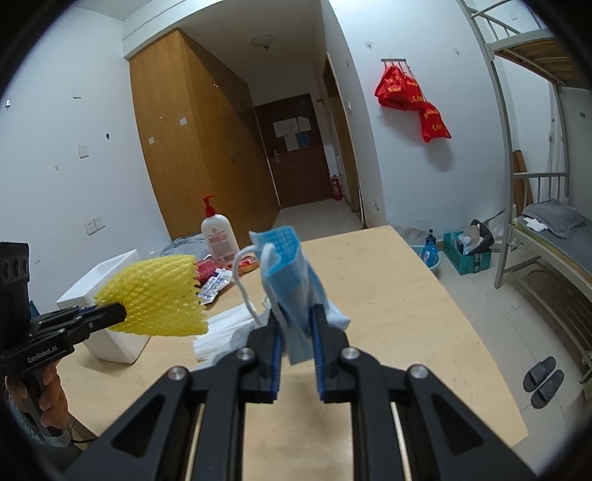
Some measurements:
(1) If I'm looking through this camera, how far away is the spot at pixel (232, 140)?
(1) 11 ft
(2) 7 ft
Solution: 2
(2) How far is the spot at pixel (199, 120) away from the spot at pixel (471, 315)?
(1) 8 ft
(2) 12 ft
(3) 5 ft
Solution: 1
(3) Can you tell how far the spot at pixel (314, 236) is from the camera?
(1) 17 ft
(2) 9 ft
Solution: 2
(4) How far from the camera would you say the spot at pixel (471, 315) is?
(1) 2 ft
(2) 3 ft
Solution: 2
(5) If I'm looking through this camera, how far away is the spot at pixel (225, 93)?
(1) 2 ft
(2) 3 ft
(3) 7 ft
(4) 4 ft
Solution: 3
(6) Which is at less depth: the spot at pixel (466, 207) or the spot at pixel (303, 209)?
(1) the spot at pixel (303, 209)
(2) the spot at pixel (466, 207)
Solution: 2
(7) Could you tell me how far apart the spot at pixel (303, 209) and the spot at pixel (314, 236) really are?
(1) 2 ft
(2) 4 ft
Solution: 2
